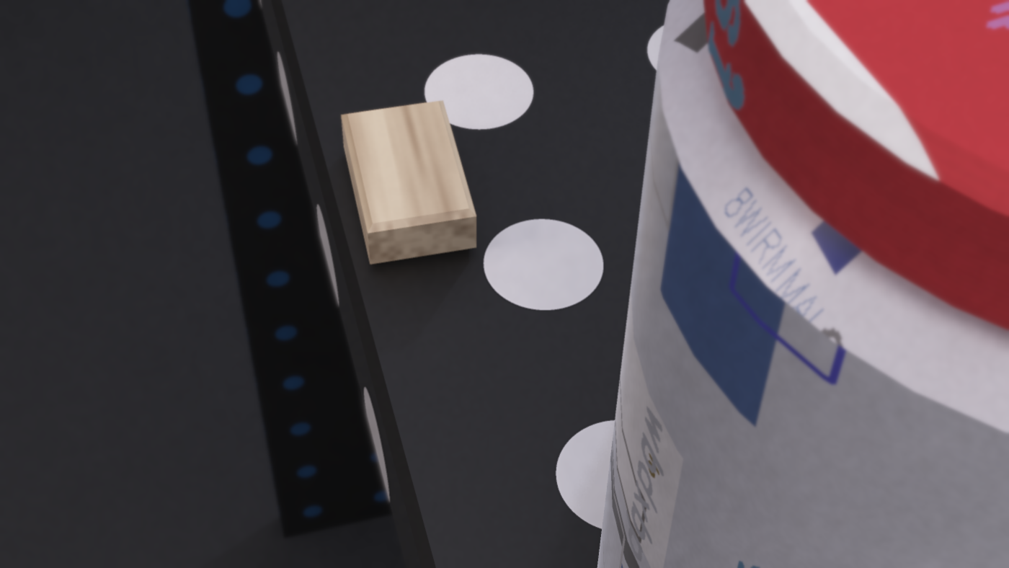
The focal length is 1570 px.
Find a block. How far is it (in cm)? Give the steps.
Pixel: (409, 182)
Edges: (355, 193), (462, 169)
Span in the image = sqrt((462 - 355)^2 + (193 - 169)^2) = 110 px
Real span: about 2.0 cm
Depth = focal length * real span / span in the image = 1570 * 2.0 / 110 = 28.5 cm
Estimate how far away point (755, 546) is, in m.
0.153
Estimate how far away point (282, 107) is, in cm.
85.6
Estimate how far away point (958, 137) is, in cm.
11.2
